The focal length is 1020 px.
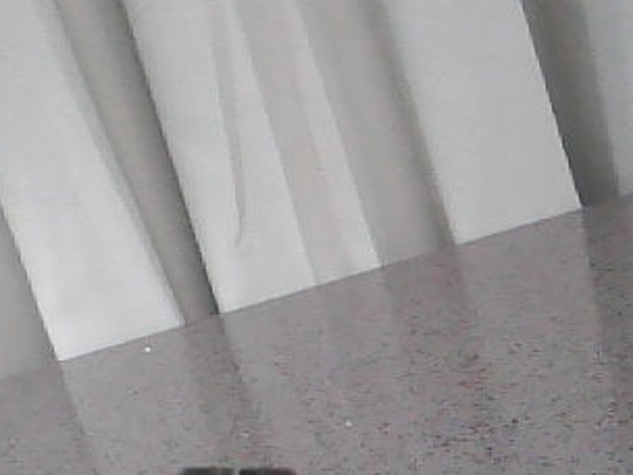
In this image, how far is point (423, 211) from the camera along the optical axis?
0.785 m

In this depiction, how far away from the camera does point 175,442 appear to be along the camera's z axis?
546 millimetres

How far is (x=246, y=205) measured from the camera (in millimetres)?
748

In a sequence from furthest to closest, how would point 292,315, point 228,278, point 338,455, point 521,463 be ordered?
point 228,278, point 292,315, point 338,455, point 521,463

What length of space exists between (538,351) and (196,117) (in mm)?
316

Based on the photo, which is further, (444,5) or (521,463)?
(444,5)

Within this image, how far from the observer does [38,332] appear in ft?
2.582

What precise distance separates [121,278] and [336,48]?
23.1cm

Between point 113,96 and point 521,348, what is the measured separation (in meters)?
0.367

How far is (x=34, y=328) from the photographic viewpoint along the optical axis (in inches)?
30.95

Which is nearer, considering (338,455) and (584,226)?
(338,455)

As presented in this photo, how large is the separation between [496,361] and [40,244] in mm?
380

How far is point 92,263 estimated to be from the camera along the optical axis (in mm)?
763

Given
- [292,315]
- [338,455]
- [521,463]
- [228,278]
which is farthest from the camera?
[228,278]

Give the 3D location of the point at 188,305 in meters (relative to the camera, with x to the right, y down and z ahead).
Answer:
(-0.100, 0.053, 0.793)

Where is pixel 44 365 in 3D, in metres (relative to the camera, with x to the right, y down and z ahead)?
(-0.213, 0.100, 0.788)

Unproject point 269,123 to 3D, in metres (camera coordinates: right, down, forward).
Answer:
(-0.033, -0.080, 0.731)

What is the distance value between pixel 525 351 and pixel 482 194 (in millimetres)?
243

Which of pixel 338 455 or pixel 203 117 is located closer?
pixel 338 455

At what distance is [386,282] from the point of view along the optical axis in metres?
0.726

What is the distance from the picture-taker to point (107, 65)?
2.450 ft

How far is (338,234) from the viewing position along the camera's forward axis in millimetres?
768

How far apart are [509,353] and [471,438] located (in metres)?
0.095
